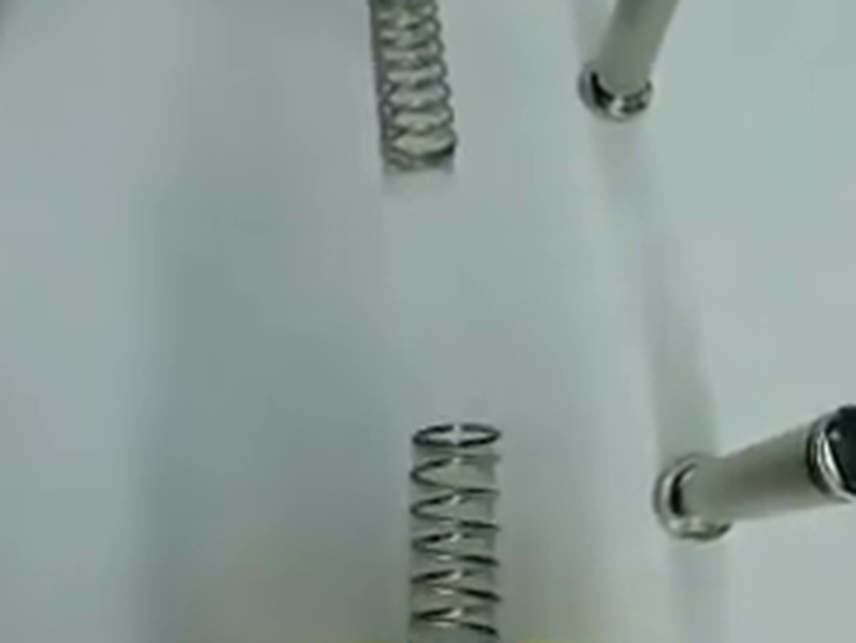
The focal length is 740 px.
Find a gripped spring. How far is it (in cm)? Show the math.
Pixel: (455, 539)
Opposite edges: (410, 574), (497, 574)
Apparent size = 497 - 410 = 87 px
Actual size ≈ 1.5 cm
Depth = focal length · actual size / apparent size = 740 · 1.5 / 87 = 12.8 cm
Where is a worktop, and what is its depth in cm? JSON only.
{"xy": [155, 557], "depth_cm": 12.9}
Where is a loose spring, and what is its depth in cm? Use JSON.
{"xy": [407, 57], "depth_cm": 16.1}
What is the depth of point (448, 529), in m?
0.13
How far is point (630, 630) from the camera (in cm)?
12.5
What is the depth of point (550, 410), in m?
0.14
